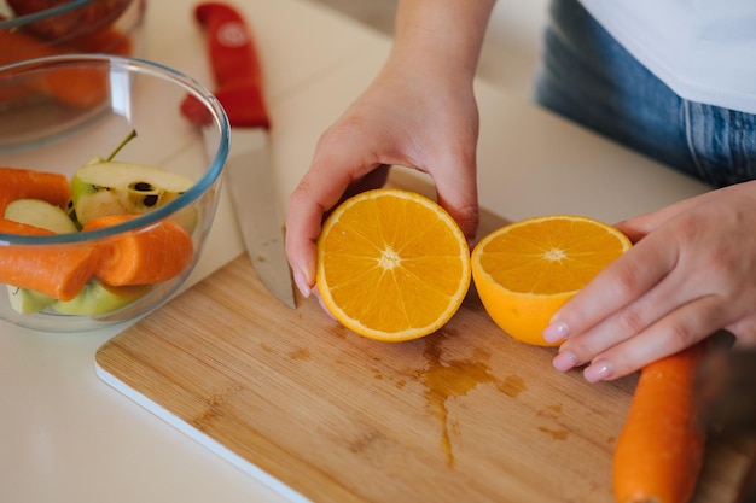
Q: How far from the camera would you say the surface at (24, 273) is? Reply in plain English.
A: From the viewpoint of this photo, the surface at (24, 273) is 24.5 in away.
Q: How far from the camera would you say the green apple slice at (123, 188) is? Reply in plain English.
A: From the viewpoint of this photo, the green apple slice at (123, 188) is 26.9 in away.
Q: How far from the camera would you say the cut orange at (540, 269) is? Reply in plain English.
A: From the viewpoint of this photo, the cut orange at (540, 269) is 25.5 in away.
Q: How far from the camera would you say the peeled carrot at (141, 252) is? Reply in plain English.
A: From the viewpoint of this photo, the peeled carrot at (141, 252) is 25.1 in away.
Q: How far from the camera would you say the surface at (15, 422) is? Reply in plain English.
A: From the viewpoint of this photo, the surface at (15, 422) is 25.1 in away.
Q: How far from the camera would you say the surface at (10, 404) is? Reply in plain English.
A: From the viewpoint of this photo, the surface at (10, 404) is 25.4 in away.
